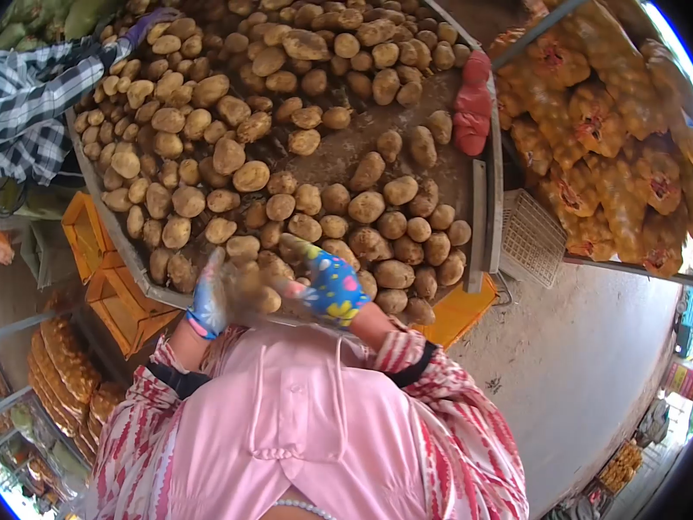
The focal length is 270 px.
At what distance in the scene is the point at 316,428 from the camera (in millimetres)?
202

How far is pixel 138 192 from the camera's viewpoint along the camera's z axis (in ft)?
1.334

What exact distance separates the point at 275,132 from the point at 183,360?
18.02 inches

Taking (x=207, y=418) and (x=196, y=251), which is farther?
(x=196, y=251)

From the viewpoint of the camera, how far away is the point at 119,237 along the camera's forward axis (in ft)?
1.381

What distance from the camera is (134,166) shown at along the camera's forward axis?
387mm

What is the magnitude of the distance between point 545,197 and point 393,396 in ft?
5.509

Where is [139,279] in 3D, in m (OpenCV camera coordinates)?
(-0.431, 0.043, 0.432)

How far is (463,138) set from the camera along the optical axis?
50.1cm

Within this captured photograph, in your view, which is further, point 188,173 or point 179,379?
point 188,173

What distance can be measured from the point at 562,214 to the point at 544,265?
0.361 meters

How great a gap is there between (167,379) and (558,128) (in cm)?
164.1

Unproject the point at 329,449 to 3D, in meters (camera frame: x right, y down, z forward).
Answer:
(-0.012, 0.161, 0.184)

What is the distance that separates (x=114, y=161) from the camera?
0.364 metres

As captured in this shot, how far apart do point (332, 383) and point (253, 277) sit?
0.698ft

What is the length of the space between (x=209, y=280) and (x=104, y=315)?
2.658ft

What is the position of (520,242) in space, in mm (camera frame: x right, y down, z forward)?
(896, -84, 1153)

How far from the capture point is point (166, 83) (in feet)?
1.196

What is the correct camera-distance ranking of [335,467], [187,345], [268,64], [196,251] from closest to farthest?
[335,467] → [187,345] → [268,64] → [196,251]

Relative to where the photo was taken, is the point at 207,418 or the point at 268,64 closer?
the point at 207,418

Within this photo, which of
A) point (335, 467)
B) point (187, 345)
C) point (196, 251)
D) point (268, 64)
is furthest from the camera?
point (196, 251)

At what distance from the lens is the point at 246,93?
1.490 feet

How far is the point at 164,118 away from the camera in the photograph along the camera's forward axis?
367mm
